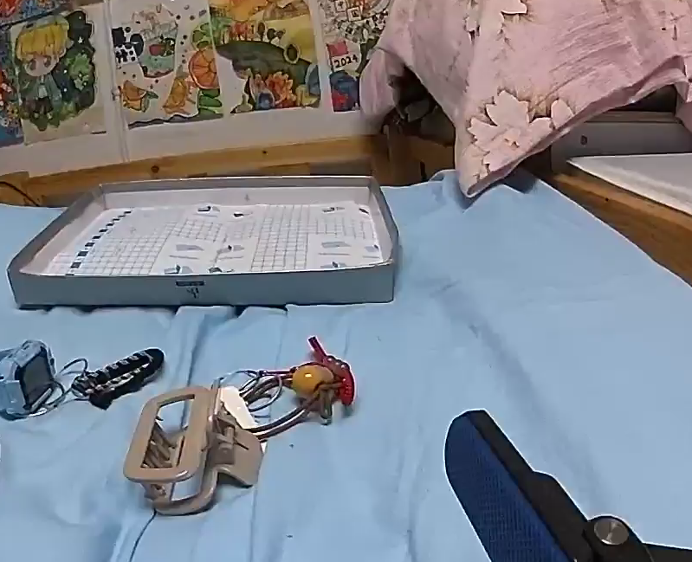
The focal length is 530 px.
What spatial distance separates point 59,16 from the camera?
1140 mm

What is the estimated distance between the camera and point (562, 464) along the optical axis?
0.193m

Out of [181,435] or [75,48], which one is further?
[75,48]

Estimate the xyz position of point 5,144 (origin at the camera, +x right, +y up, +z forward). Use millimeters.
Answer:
(-934, 388, 1232)

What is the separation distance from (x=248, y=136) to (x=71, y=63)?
1.714 ft

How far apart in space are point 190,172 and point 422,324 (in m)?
1.073

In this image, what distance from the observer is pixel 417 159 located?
4.064 ft

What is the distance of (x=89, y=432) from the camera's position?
0.262 m

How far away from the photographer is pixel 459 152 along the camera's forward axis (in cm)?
55.6

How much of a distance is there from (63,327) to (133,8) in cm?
111.1

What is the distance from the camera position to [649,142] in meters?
0.630

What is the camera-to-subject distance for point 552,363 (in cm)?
25.3

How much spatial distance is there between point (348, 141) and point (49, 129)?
806 mm

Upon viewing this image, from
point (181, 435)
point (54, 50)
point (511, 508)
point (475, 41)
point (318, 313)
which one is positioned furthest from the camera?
point (54, 50)

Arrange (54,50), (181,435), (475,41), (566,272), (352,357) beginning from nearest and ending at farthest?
(181,435)
(352,357)
(566,272)
(475,41)
(54,50)

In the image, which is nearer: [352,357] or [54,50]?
[352,357]

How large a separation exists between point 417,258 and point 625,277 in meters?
0.187

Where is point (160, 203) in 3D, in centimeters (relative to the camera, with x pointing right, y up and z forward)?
(-22.8, 9.7, 62.9)

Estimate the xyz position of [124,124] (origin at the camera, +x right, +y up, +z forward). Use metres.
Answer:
(-0.567, 0.414, 1.262)

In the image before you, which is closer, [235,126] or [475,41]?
[475,41]

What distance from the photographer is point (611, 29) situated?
553mm

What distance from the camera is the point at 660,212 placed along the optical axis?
388mm

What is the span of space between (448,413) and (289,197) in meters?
0.435
